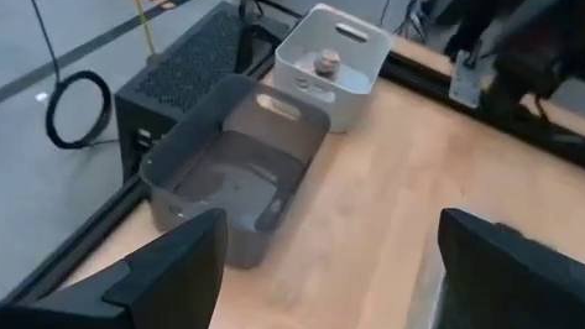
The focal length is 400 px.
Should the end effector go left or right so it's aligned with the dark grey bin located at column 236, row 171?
left
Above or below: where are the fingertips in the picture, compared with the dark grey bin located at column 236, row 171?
below
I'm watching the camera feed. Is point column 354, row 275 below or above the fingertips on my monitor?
below
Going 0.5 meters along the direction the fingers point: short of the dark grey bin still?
no
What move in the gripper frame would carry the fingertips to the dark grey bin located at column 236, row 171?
0.081 meters to the left, 0.119 meters down, 0.353 meters forward
